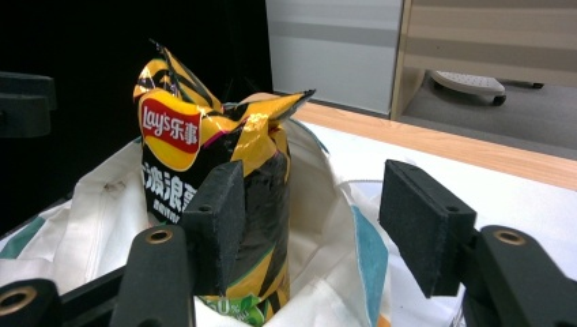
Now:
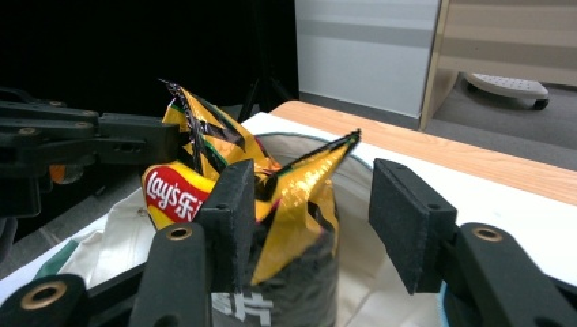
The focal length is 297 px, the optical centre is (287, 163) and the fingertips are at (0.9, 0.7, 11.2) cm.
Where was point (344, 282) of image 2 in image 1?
[294, 239]
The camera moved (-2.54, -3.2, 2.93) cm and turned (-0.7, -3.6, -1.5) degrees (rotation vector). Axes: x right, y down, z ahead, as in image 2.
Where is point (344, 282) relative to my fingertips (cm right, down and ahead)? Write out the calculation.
Same point in image 1: (294, 239)
Lens distortion: small
Without the rotation = (294, 239) rotated by (0.7, 3.6, 1.5) degrees = (311, 236)
Shift in y = 236 - 282 = -46 px
Pixels from centre = 236 - 163 = 73 px
Depth = (focal length · move down - pixels from centre · move ahead) / shift = (297 · (-3.2) - 73 · 2.93) / (-46) = (-950.4 - 213.89) / (-46) = -1164.29 / (-46) = 25.3 cm
Right of the camera = (x - centre x) · depth / focal length = (344 - 287) · 25.3 / 297 = 4.9 cm
Down from the camera = (y - centre y) · depth / focal length = (282 - 163) · 25.3 / 297 = 10.1 cm
Offset = (right, down, depth) - fingertips = (4.9, 10.1, 25.3) - (0.9, 0.7, 11.2) = (4.0, 9.4, 14.1) cm
Would the fingertips close on that exact spot? no
